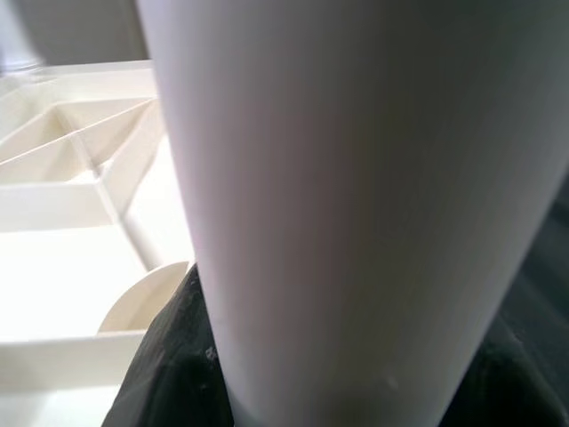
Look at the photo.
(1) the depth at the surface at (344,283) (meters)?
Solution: 0.053
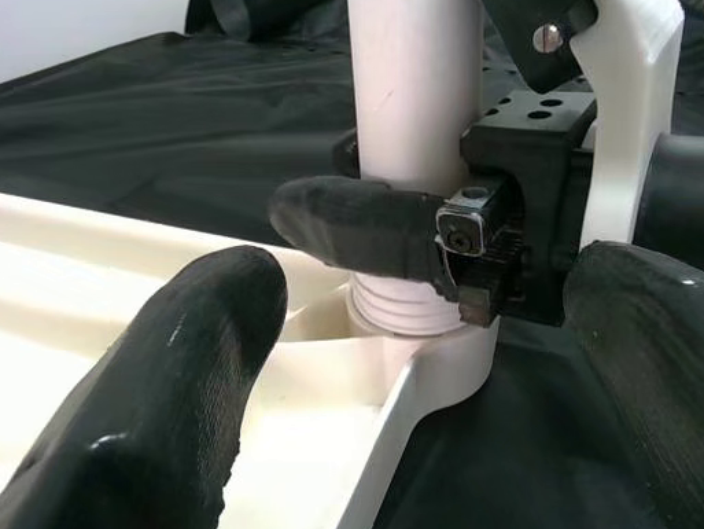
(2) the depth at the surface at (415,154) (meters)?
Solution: 0.140
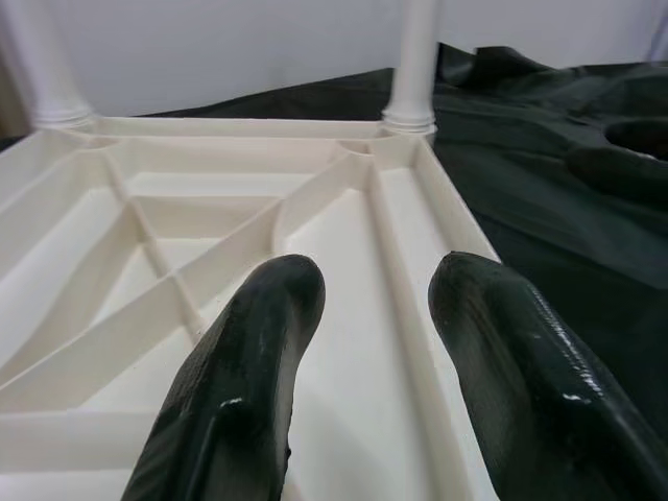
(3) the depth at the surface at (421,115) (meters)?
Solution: 0.372
